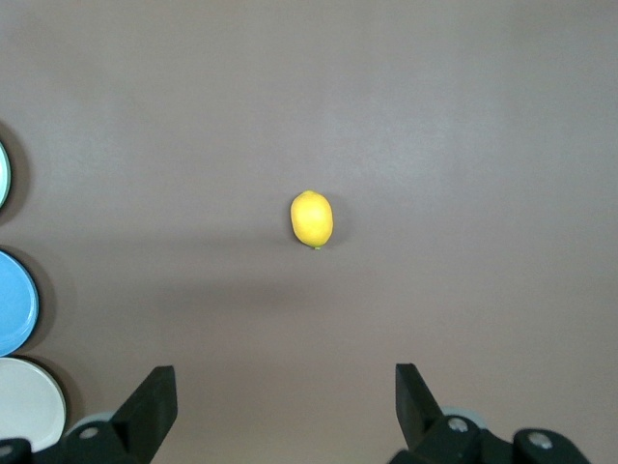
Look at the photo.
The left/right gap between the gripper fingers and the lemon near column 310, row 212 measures 13 mm to the right.
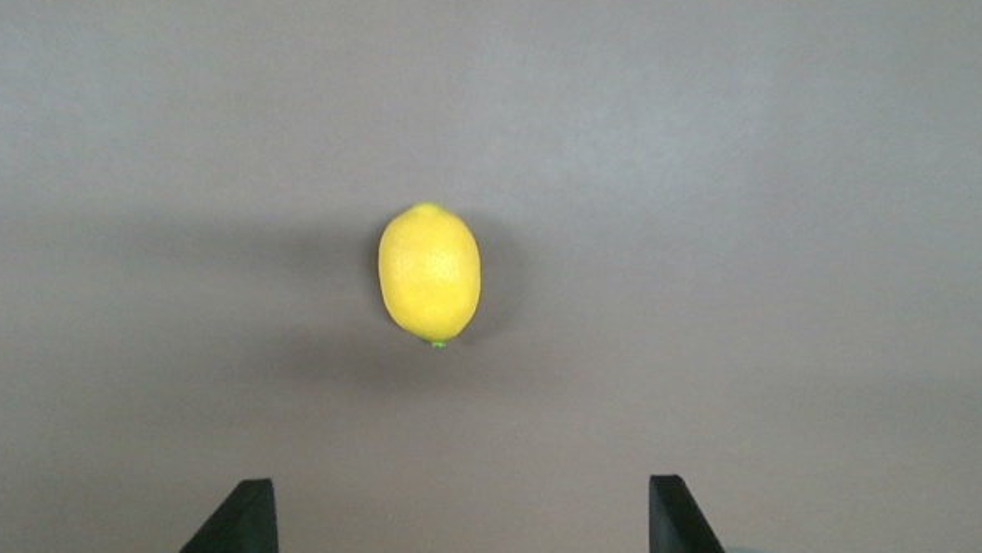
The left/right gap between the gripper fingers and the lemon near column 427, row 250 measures 32 mm to the left.
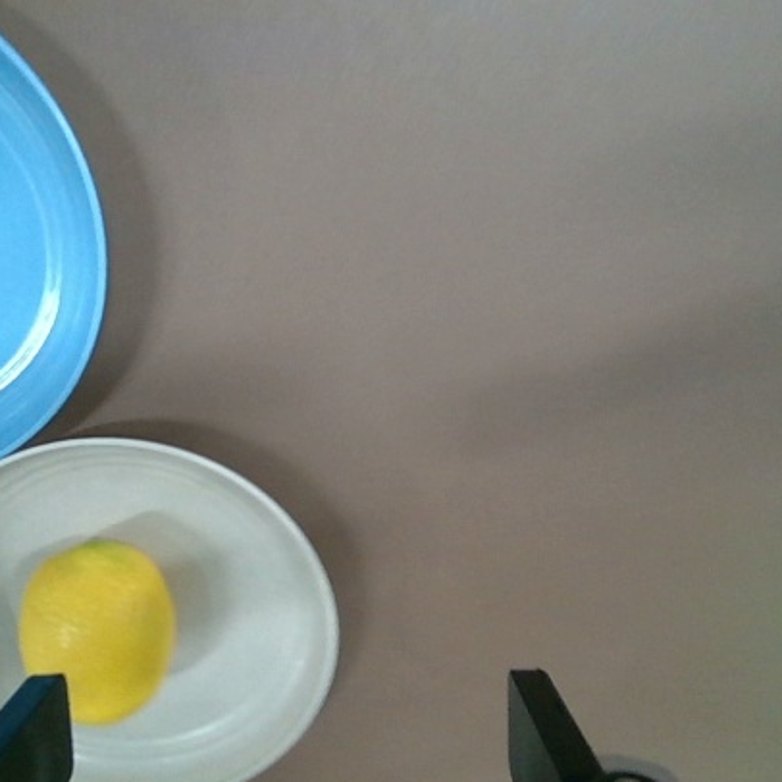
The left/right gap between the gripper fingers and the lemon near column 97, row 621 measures 85 mm to the left.
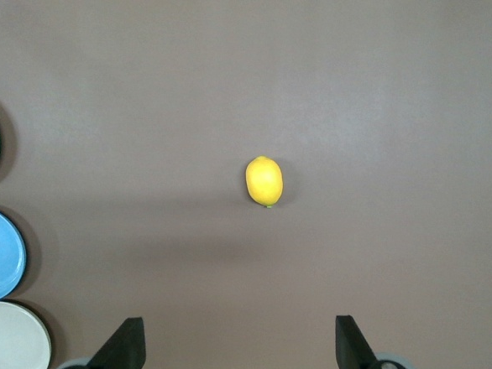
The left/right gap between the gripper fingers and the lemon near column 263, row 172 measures 16 mm to the right.
